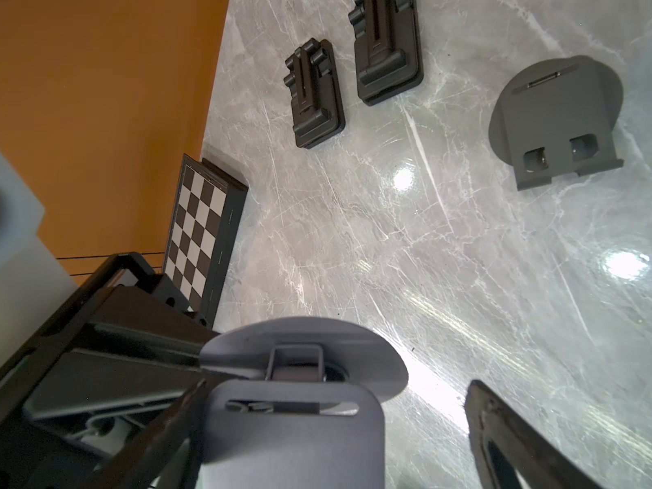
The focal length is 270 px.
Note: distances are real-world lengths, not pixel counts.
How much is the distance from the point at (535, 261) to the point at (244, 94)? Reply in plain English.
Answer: The Euclidean distance from the point at (535, 261) to the point at (244, 94) measures 46.9 centimeters.
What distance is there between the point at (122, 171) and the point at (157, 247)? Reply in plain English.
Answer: The vector from the point at (122, 171) to the point at (157, 247) has a length of 17.3 centimeters.
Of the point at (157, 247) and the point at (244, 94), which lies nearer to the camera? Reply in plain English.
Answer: In this photo, of the point at (157, 247) and the point at (244, 94), the one closer to the camera is the point at (244, 94).
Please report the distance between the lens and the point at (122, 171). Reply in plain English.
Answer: Along the camera's viewing axis, the point at (122, 171) is 54.0 centimeters out.
